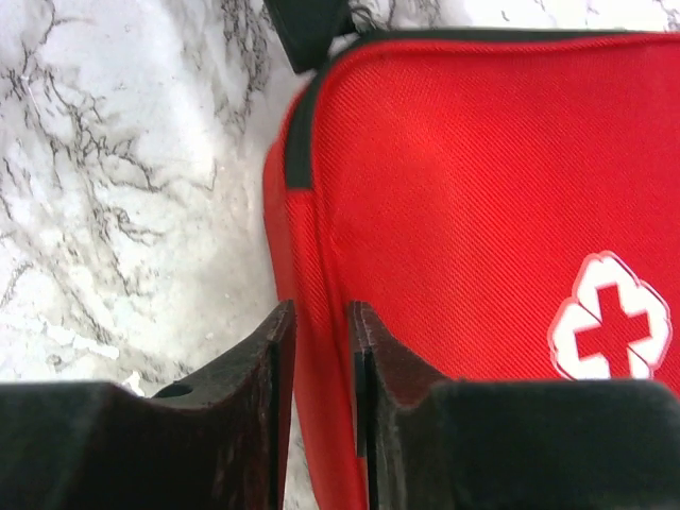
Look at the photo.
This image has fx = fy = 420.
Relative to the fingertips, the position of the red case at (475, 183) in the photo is higher.
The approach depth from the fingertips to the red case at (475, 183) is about 5.1 cm.
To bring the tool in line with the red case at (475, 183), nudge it right.
